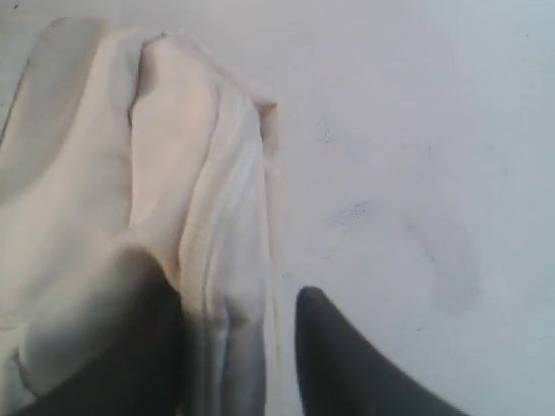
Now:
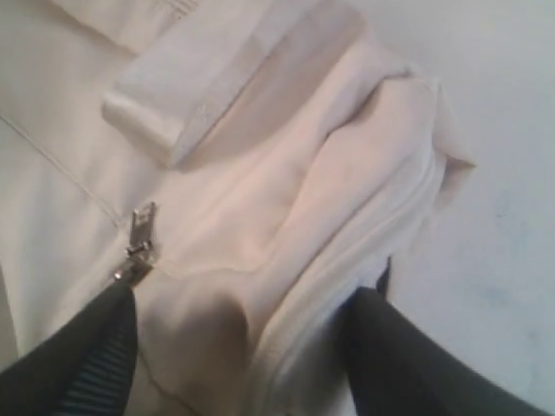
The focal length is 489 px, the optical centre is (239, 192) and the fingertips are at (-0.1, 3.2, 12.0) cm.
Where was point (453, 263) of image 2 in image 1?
[314, 203]
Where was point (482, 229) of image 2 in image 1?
[320, 159]
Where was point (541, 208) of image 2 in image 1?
[353, 115]
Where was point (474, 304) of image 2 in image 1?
[352, 227]
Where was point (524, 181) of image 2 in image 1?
[328, 101]
